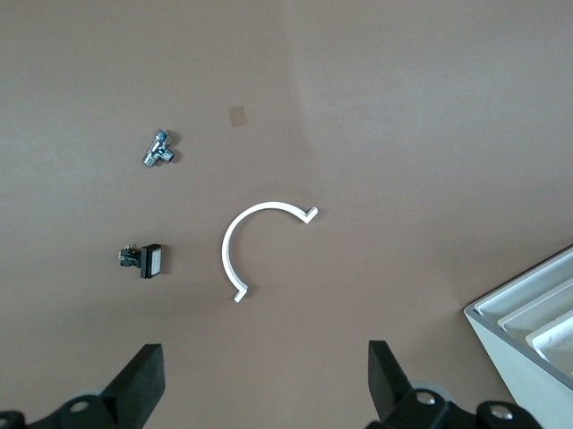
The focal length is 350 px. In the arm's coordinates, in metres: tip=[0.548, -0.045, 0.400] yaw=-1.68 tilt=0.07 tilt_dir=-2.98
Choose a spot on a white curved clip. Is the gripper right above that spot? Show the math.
White curved clip: at (279, 206)
Spot straight below the gripper: (278, 219)
Offset right in the picture ~ 0.002 m
Offset up in the picture ~ 0.023 m
Picture right, in the arm's axes = (cos(yaw), sin(yaw)) = (cos(-1.68), sin(-1.68)) = (-0.109, -0.994)
Picture up, in the arm's axes = (-sin(yaw), cos(yaw)) = (0.994, -0.109)
Move = offset right * picture right + offset up * picture up = 0.002 * (-0.109, -0.994) + 0.023 * (0.994, -0.109) = (0.023, -0.004) m
Target = tip + move = (0.548, -0.045) + (0.023, -0.004) = (0.571, -0.049) m
Length of the move = sqrt(0.023**2 + (-0.004)**2) = 0.023 m
Lined up (within 0.02 m)? 0.023 >= 0.02, so no
